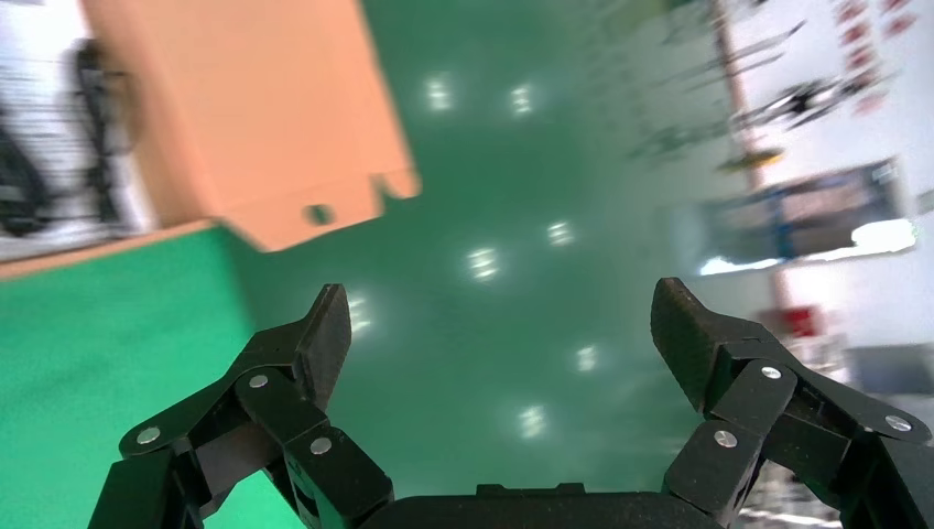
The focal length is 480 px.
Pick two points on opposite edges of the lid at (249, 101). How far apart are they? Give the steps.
Actual span ~ 23.6 cm
Opposite edges: (139, 139), (375, 59)
Apparent span = sqrt((375 - 139)**2 + (139 - 59)**2) = 249 px
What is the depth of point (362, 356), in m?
0.542
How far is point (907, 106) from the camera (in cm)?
389.4
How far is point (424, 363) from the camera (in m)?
0.619
